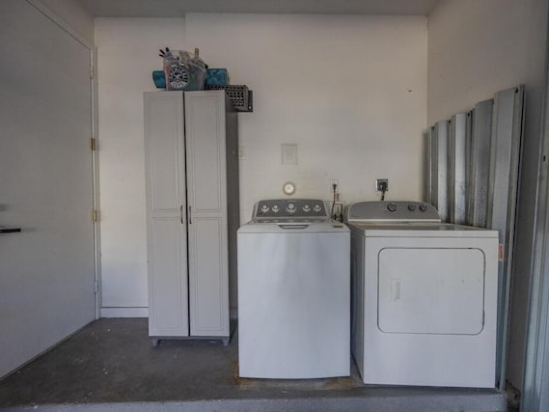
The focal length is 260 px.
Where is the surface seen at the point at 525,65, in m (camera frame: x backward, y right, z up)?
(-1.31, 1.33, 0.75)

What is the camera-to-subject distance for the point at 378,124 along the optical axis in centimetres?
233

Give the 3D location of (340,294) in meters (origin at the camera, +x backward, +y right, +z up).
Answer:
(-1.47, 0.38, -0.51)

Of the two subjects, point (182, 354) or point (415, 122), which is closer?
point (182, 354)

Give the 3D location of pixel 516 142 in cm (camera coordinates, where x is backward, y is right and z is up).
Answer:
(-131, 128, 34)

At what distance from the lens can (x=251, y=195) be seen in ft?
7.85

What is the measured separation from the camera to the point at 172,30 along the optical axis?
2.43m

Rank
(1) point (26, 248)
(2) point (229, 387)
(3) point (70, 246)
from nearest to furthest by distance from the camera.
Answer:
(2) point (229, 387), (1) point (26, 248), (3) point (70, 246)

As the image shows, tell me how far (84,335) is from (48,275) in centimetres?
59

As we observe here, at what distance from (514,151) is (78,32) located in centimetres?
328

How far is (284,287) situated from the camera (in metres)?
1.48

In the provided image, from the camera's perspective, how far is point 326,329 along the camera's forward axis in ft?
4.83

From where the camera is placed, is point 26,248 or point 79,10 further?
point 79,10

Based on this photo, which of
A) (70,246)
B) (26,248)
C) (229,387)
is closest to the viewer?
(229,387)

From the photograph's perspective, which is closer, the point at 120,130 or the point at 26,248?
the point at 26,248

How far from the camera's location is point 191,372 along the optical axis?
1.65 metres

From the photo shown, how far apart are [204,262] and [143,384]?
2.55ft

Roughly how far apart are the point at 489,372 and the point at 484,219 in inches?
33.3

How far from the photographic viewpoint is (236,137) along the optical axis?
2317 mm

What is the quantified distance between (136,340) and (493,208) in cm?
262

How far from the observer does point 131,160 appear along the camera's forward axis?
2490mm

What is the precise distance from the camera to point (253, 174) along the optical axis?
238 centimetres

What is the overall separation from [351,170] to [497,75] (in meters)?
1.16
